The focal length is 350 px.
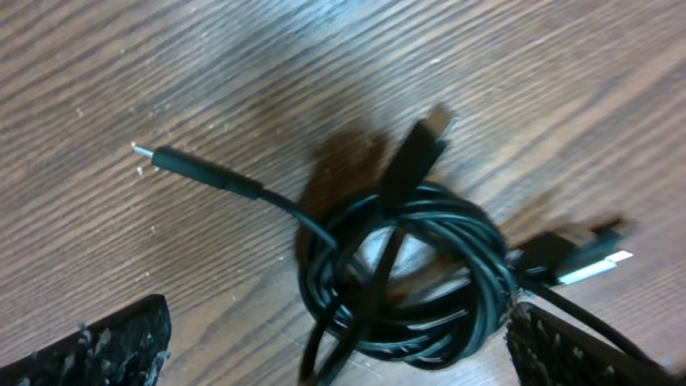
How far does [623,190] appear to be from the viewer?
170mm

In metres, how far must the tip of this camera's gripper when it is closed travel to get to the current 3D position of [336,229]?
0.050

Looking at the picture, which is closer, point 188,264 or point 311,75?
point 311,75

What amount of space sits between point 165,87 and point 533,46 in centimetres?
15.1

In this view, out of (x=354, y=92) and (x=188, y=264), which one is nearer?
(x=354, y=92)

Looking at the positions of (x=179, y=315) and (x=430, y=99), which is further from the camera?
(x=179, y=315)

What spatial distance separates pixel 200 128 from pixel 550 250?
172 millimetres

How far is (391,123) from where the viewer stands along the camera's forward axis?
0.149 metres

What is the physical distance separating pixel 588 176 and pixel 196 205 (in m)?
0.184

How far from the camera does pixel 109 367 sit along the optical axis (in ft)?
0.235

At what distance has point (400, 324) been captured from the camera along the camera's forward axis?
0.533ft

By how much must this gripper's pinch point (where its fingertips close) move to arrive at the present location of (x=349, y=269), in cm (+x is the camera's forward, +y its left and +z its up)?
(5.8, -0.4, 0.0)

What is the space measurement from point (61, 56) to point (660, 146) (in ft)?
0.857

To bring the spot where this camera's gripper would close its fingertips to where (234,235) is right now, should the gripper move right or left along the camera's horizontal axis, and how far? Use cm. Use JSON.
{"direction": "left", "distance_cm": 5.0}

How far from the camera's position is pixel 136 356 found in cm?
8.0

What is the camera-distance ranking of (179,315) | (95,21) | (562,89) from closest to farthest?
(95,21), (562,89), (179,315)

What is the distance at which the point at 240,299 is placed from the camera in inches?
6.83

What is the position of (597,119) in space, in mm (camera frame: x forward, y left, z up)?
(157, -115, 34)

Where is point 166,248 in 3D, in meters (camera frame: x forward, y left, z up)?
(0.161, 0.082, -0.025)

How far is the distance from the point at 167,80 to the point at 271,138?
0.150 feet

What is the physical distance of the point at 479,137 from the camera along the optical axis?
6.10 inches

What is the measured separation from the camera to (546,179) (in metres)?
0.165

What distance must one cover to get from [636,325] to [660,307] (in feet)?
0.055

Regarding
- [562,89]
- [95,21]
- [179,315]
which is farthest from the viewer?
[179,315]

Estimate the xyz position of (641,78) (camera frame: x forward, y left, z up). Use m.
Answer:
(0.152, -0.131, 0.051)

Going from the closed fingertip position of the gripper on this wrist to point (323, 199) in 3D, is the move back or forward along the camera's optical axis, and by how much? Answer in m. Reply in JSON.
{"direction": "forward", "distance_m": 0.064}

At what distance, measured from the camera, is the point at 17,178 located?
0.144 meters
